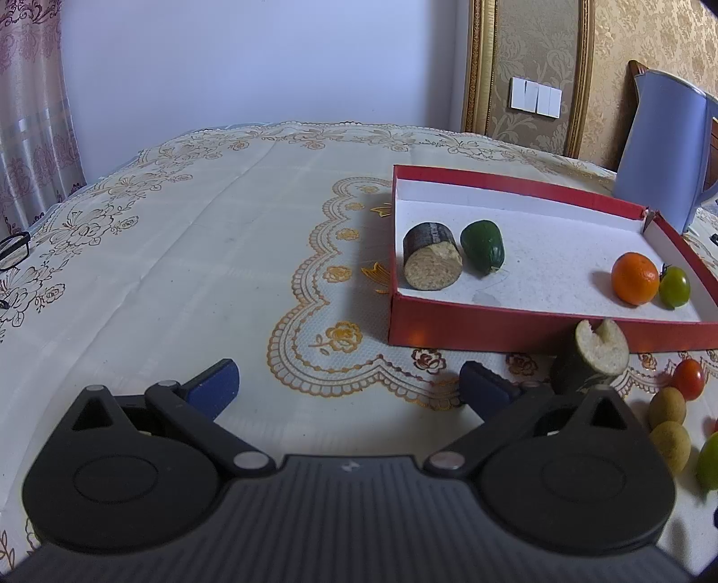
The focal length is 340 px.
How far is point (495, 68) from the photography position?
0.67m

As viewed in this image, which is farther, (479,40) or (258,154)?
(479,40)

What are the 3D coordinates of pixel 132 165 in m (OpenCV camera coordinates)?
(-0.375, -0.203, 0.454)

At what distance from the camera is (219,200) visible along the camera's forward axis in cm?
31.1

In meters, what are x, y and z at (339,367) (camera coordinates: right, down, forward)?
(-0.006, 0.039, 0.156)

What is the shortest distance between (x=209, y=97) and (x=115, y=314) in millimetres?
818

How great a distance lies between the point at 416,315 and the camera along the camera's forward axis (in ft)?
0.50

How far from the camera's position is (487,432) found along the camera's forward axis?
0.07 m

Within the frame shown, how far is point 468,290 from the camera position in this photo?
0.656ft

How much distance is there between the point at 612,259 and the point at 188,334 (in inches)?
13.29

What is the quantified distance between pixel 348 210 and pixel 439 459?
248 millimetres

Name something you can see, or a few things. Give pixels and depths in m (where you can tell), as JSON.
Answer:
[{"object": "patterned cloth", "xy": [180, 269], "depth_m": 0.217}, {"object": "cut cucumber stump", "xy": [593, 357], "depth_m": 0.119}, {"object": "blue kettle", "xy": [664, 148]}, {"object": "green tomato", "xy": [674, 287]}, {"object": "red box", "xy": [512, 330], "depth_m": 0.148}]

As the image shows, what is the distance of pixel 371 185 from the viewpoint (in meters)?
0.34

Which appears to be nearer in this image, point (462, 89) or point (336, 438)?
point (336, 438)

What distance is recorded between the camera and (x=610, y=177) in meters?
0.47

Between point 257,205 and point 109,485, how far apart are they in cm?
28.2

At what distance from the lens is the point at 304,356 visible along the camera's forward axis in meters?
0.16

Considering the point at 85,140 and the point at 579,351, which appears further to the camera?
the point at 85,140
